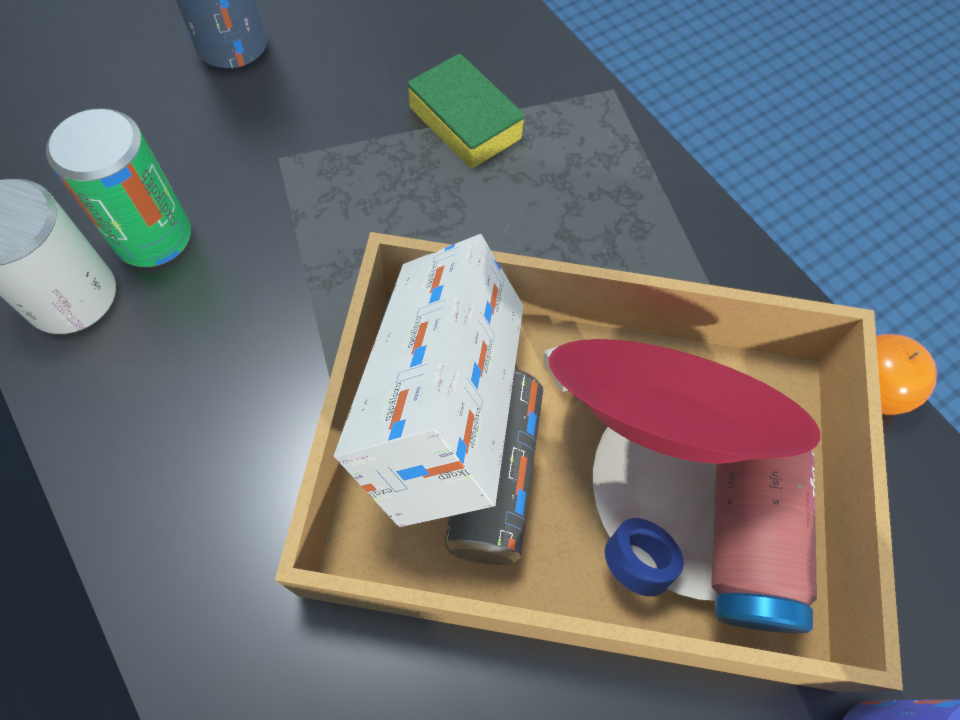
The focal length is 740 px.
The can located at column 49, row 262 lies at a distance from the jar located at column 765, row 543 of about 52.2 centimeters.
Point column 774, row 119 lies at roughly 195.2 centimeters from the camera.
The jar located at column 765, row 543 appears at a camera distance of 45.7 centimeters.
